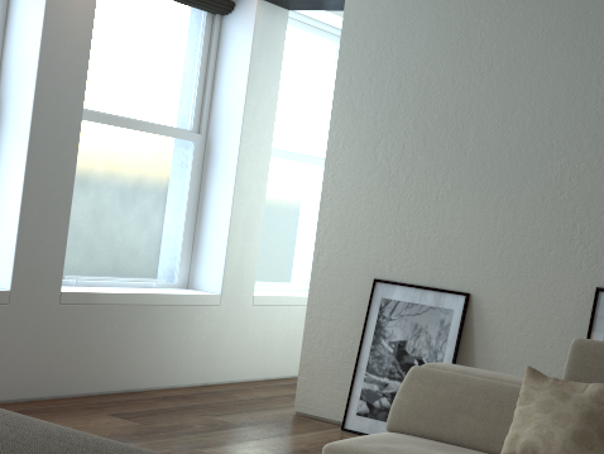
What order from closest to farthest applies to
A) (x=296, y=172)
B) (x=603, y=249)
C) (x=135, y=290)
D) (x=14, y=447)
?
(x=14, y=447) → (x=603, y=249) → (x=135, y=290) → (x=296, y=172)

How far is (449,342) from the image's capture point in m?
6.89

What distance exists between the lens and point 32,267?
22.7 feet

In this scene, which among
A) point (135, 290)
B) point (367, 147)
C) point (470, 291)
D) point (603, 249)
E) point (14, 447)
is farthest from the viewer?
point (135, 290)

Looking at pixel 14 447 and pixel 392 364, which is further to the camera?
pixel 392 364

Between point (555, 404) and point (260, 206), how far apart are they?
4.29 metres

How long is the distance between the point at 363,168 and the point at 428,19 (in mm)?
1059

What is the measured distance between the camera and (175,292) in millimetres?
8070

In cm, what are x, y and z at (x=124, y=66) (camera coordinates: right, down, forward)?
(-122, -111, 787)

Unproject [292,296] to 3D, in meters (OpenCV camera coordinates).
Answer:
(-0.07, 0.57, 9.15)

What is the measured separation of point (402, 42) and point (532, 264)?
1.73 meters

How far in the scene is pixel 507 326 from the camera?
6745mm

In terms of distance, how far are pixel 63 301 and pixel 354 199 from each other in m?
1.97

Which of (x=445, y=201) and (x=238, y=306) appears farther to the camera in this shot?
(x=238, y=306)

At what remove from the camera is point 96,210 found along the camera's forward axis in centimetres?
775

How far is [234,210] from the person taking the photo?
8.42 m

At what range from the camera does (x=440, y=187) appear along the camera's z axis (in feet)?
23.2

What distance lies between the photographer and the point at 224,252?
27.6 feet

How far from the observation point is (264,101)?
28.1ft

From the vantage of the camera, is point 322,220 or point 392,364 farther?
point 322,220

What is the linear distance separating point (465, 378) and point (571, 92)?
7.34ft

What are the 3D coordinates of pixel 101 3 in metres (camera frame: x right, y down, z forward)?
(-1.33, -1.50, 7.64)

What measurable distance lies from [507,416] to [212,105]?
170 inches
